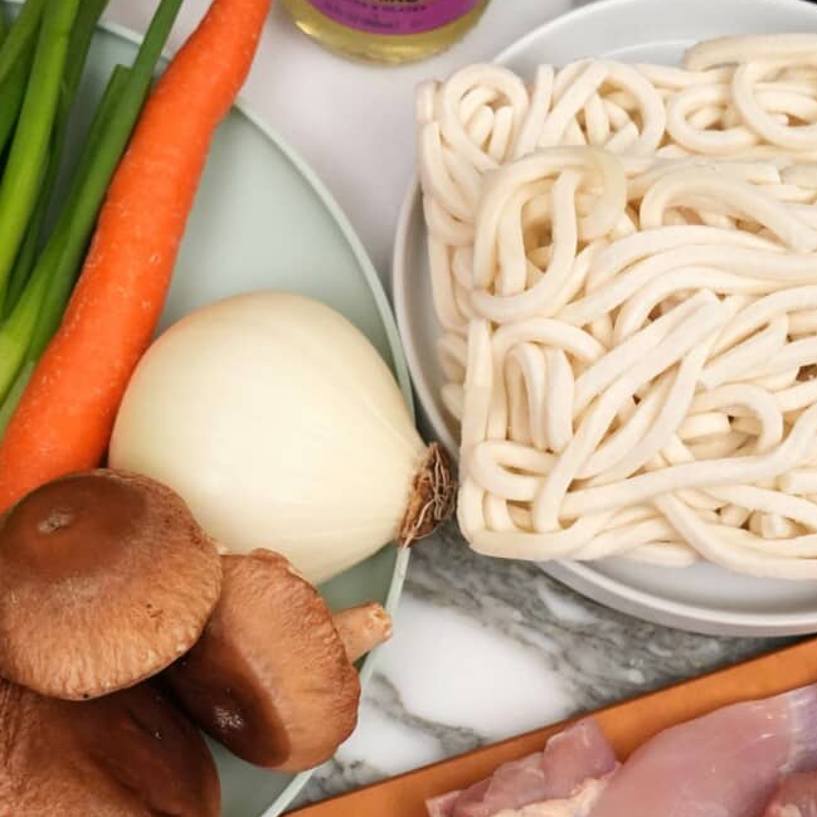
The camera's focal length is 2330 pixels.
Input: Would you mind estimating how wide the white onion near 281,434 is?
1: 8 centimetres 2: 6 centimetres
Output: 1
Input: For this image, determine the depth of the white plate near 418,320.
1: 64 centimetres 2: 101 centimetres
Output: 1
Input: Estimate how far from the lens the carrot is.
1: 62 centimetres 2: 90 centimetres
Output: 1
